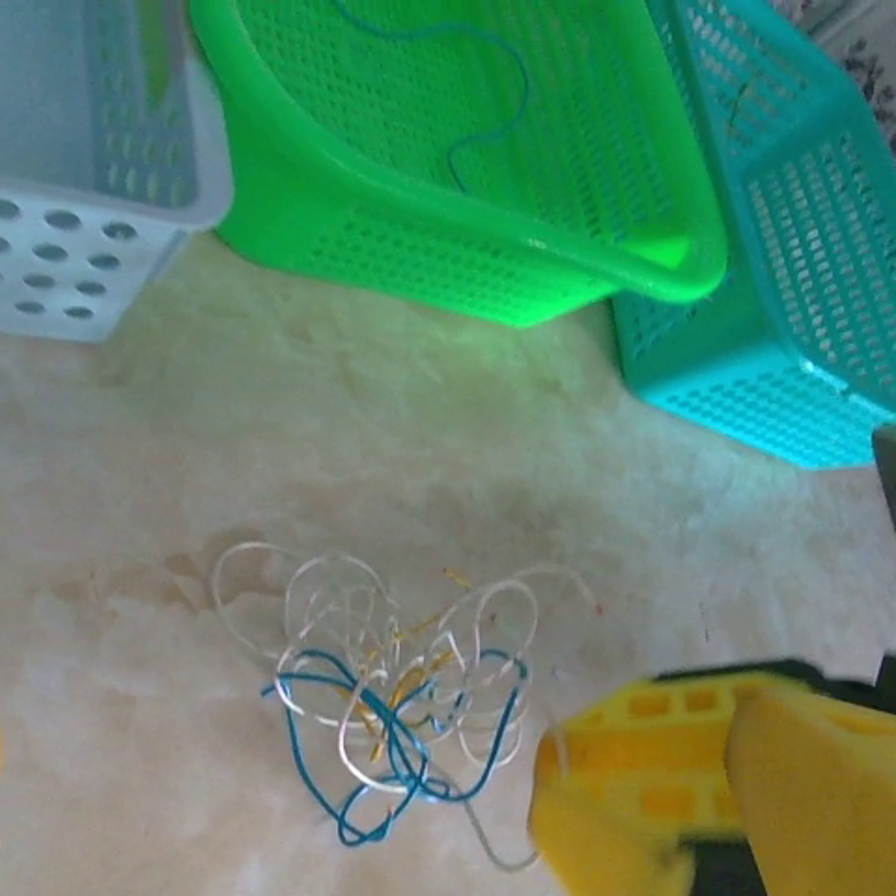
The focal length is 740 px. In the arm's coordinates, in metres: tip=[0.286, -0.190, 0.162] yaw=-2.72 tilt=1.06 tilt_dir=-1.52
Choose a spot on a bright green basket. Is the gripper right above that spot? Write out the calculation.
Bright green basket: at (361, 103)
Where the gripper would land: (66, 786)
Gap right in the image ≈ 0.084 m
Gap up in the image ≈ 0.334 m
Image right, in the arm's axes = (cos(yaw), sin(yaw)) = (cos(-2.72), sin(-2.72)) = (-0.912, -0.409)
Image up, in the arm's axes = (-sin(yaw), cos(yaw)) = (0.409, -0.912)
Move = gap right × image right + gap up × image up = 0.084 × (-0.912, -0.409) + 0.334 × (0.409, -0.912) = (0.060, -0.339) m
Target = tip + move = (0.286, -0.190) + (0.060, -0.339) = (0.346, -0.529) m
Length of the move = √(0.060² + (-0.339)²) = 0.344 m
Lined up (within 0.02 m)? 0.344 ≥ 0.02, so no
